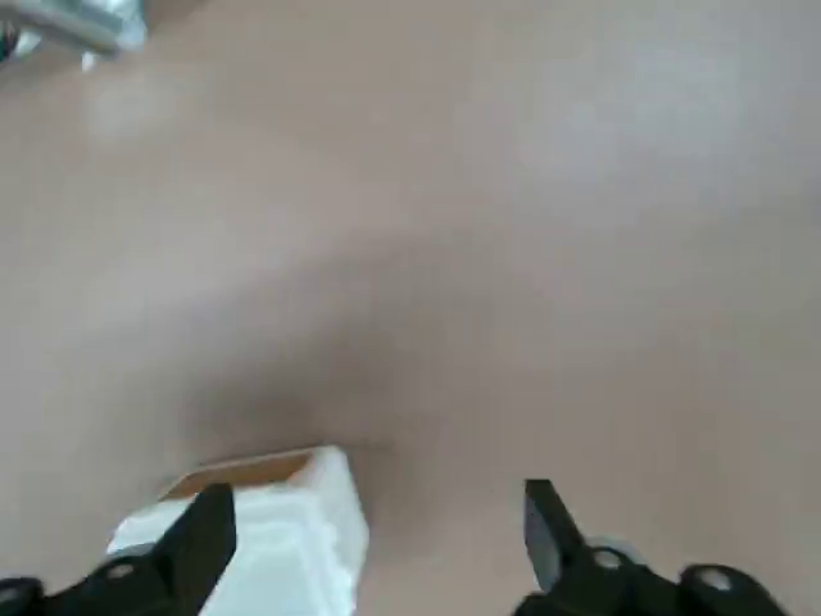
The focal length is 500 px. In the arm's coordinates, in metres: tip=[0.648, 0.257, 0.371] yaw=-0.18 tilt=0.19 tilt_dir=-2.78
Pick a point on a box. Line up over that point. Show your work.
Box: at (275, 538)
Spot straight below the gripper: (464, 287)
Error right in the picture ≈ -0.155 m
Error up in the picture ≈ -0.205 m
Picture right, in the arm's axes = (cos(yaw), sin(yaw)) = (cos(-0.18), sin(-0.18)) = (0.984, -0.179)
Picture up, in the arm's axes = (-sin(yaw), cos(yaw)) = (0.179, 0.984)
Move = error right × picture right + error up × picture up = -0.155 × (0.984, -0.179) + (-0.205) × (0.179, 0.984) = (-0.189, -0.174) m
Goal = tip + move = (0.648, 0.257) + (-0.189, -0.174) = (0.459, 0.083) m
Distance to move = √((-0.189)² + (-0.174)²) = 0.257 m
Lined up before moving (within 0.02 m)? 0.257 ≥ 0.02, so no
